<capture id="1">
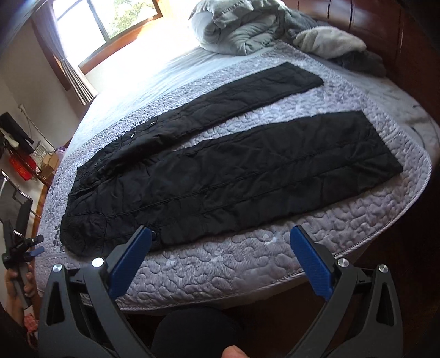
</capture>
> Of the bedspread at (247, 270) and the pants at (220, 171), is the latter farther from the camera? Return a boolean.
True
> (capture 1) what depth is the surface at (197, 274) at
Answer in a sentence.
I'd say 241 mm.
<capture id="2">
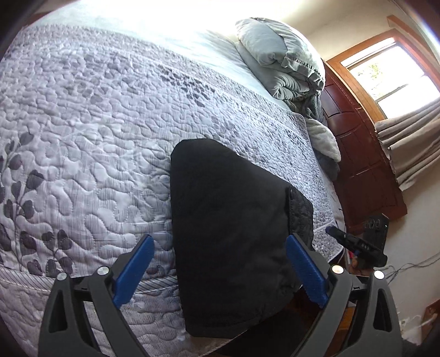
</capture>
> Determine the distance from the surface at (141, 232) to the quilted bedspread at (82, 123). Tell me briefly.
~177 mm
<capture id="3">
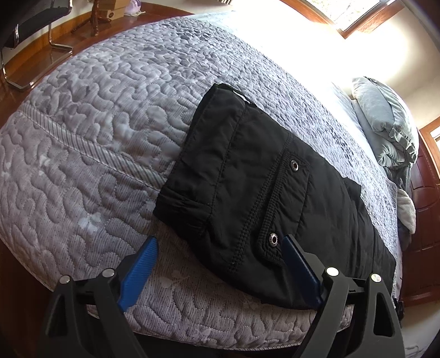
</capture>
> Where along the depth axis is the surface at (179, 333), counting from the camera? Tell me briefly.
107 mm.
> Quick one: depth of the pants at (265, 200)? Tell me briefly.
About 148 mm.
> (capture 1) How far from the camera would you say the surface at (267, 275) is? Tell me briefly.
Around 222 mm.
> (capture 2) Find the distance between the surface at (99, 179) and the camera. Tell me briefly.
Depth: 167 mm.
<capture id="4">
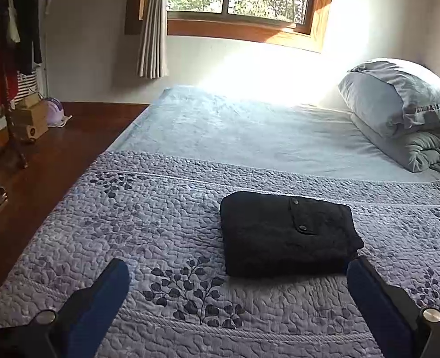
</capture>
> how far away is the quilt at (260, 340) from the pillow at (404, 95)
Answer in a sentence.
They're about 1250 mm apart.
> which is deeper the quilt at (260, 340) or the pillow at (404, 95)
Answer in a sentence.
The pillow, it's more distant.
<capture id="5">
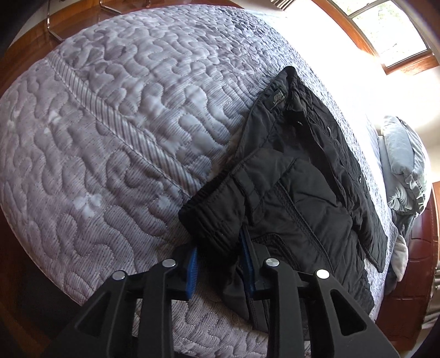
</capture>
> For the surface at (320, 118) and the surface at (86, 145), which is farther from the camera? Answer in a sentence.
The surface at (320, 118), it's more distant.
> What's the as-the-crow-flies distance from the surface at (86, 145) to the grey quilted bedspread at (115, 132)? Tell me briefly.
Just about 27 mm.
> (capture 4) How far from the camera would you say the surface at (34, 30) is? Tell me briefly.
Approximately 1316 mm.
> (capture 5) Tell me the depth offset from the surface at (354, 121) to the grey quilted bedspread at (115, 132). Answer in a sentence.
That's about -472 mm.
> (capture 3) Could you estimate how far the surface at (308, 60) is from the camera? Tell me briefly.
About 950 mm from the camera.
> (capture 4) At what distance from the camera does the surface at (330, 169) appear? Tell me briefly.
Maybe 1030 mm.
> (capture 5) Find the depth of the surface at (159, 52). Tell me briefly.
Somewhere near 132 mm.
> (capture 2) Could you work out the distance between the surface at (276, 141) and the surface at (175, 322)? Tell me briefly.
Best guess: 613 mm.
